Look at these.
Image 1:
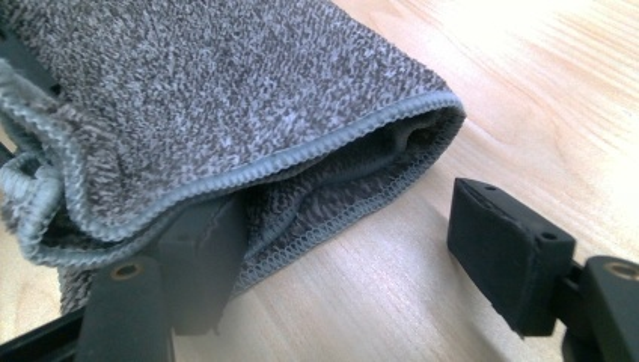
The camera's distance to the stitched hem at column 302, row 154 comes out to 7.6 centimetres.
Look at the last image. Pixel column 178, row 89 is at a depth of 10.0 centimetres.
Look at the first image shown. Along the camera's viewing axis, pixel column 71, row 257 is 7.3 centimetres out.
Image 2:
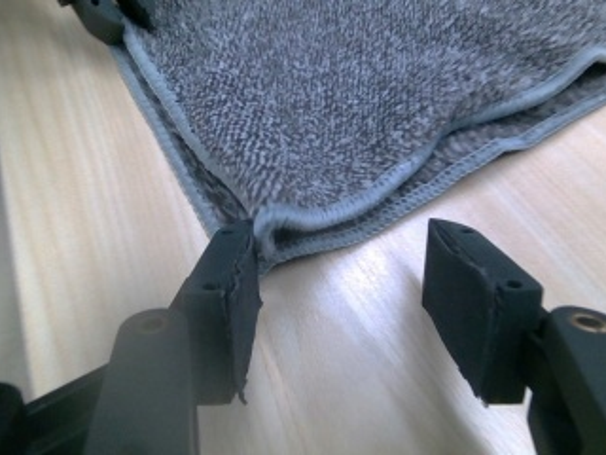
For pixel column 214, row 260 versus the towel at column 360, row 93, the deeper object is the towel at column 360, row 93.
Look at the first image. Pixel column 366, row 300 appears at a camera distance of 9.6 centimetres.
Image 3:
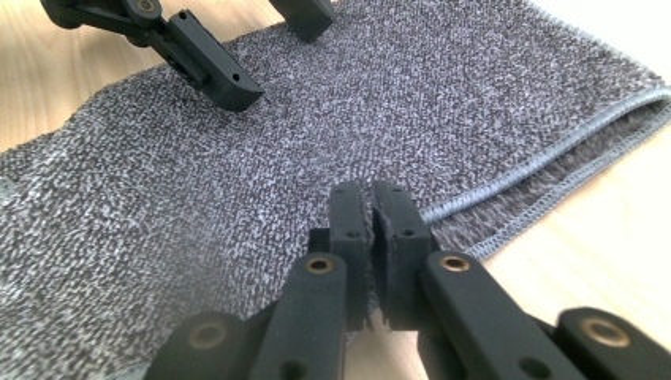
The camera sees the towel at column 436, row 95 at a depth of 15.2 centimetres.
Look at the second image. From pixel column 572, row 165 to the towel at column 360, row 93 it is 7.2 centimetres.
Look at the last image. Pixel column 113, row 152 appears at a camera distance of 13.0 centimetres.
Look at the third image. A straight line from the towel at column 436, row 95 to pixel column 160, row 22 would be 11.4 centimetres long.
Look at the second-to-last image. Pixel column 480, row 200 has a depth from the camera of 12.7 centimetres.
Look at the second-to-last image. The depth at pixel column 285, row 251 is 10.9 centimetres.
